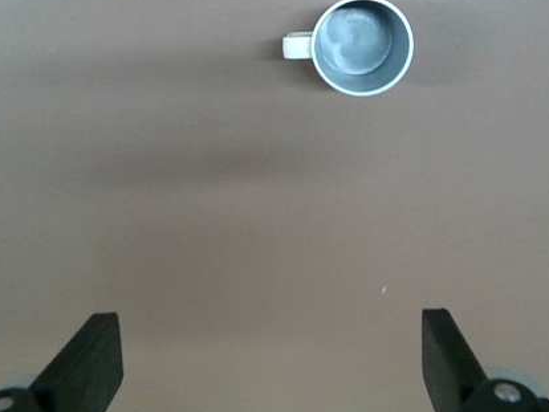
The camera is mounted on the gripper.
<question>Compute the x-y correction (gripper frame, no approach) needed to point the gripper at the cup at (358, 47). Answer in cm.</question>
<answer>right: 6.5 cm / up: 10.3 cm</answer>
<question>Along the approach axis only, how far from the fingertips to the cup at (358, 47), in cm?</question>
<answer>35.6 cm</answer>
